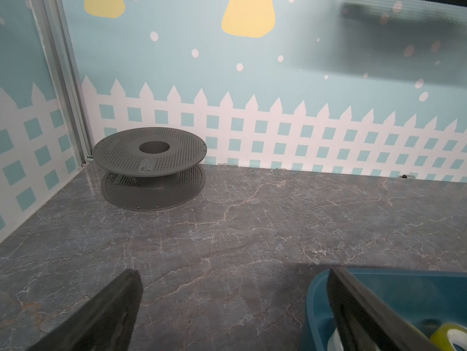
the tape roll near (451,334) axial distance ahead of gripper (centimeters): 4.9
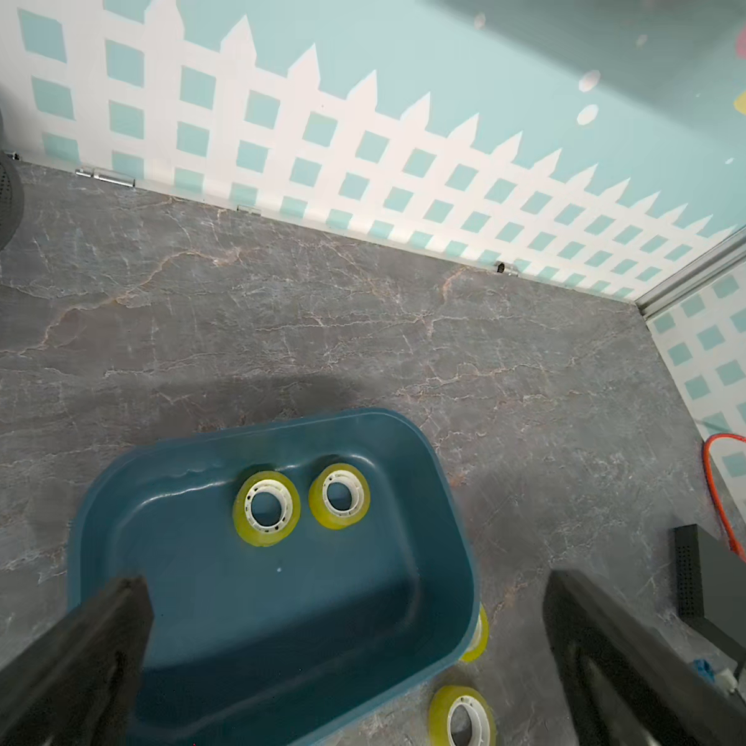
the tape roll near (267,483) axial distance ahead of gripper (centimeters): 18.1
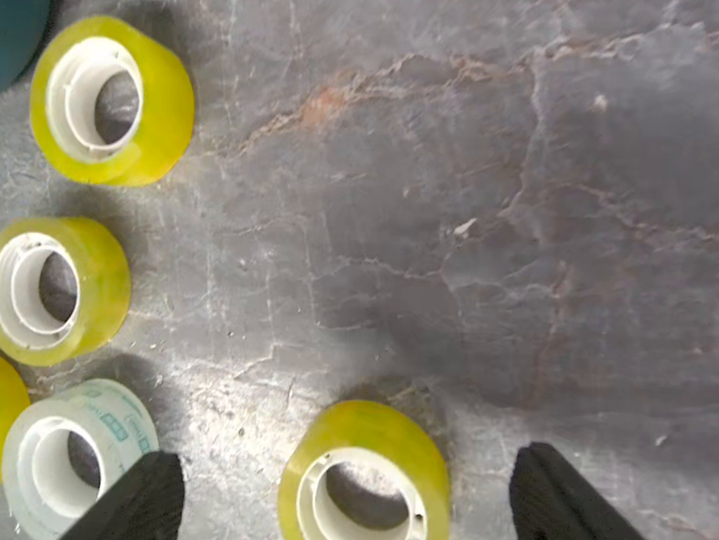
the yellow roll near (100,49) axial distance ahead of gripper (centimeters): 9.0
